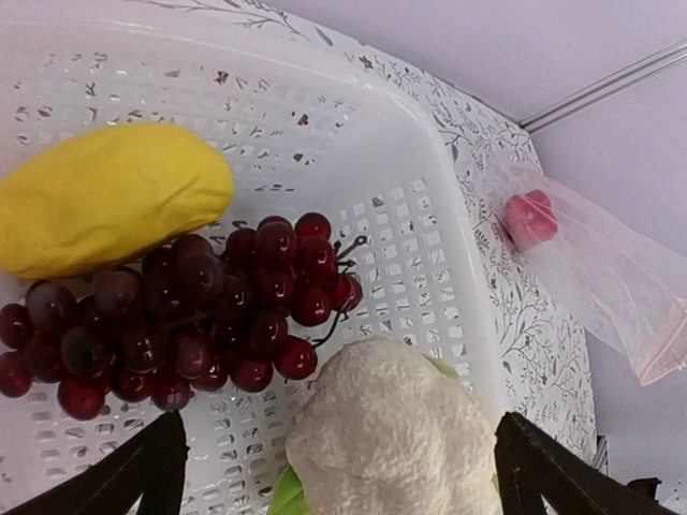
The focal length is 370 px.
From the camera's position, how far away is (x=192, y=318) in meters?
0.138

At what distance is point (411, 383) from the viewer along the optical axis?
14.1 cm

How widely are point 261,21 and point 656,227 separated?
757 mm

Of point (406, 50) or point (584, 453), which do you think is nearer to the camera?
point (406, 50)

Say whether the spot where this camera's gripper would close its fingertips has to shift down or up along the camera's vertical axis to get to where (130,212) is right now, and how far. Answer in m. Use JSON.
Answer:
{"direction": "up", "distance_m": 0.067}

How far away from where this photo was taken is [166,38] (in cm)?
11.4

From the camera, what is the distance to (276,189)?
233 millimetres

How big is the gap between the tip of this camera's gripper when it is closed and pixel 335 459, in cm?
4.5

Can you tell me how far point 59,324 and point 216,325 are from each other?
0.215ft

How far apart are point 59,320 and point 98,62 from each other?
0.321ft

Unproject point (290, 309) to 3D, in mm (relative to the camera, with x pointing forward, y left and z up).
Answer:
(165, 23, -26)

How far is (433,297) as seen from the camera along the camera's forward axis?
20.4 cm

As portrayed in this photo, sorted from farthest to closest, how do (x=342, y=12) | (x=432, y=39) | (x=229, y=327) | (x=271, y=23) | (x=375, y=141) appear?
(x=432, y=39), (x=342, y=12), (x=271, y=23), (x=375, y=141), (x=229, y=327)

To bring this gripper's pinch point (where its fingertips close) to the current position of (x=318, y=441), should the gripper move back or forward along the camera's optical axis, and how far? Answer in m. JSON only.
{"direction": "forward", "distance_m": 0.040}

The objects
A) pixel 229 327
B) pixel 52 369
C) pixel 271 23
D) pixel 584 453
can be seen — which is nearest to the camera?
pixel 52 369

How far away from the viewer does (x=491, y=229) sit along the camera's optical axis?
1.424ft

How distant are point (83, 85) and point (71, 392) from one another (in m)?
0.118

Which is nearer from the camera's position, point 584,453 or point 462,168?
point 462,168

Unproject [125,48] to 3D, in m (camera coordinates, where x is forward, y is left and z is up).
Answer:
(0.108, 0.082, 0.077)

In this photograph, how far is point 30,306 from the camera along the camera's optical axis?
0.335 ft

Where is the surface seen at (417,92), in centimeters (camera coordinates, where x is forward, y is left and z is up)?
(41.8, -9.5, 19.8)

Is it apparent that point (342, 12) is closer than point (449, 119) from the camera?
Yes

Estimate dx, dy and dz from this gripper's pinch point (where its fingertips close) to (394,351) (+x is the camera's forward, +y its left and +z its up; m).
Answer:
(0.057, -0.023, 0.010)

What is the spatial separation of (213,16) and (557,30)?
0.488m

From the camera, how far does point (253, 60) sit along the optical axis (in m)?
0.141

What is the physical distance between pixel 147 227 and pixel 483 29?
49.0 centimetres

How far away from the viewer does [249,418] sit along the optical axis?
190 mm
